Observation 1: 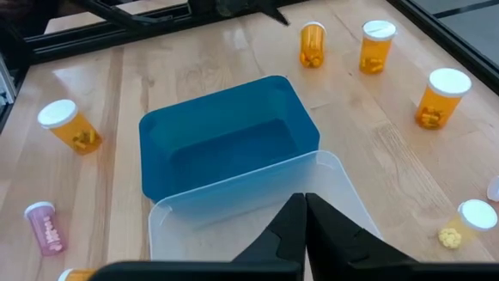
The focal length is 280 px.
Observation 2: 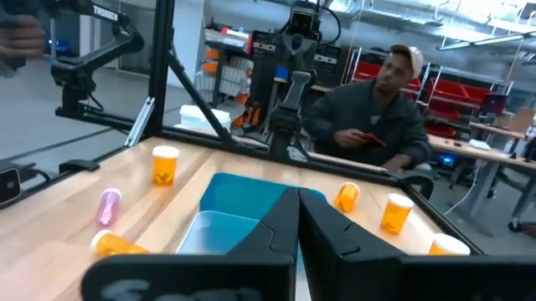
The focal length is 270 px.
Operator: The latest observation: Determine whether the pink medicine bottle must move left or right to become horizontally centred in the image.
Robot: Right.
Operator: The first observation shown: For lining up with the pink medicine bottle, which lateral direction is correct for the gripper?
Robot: Left.
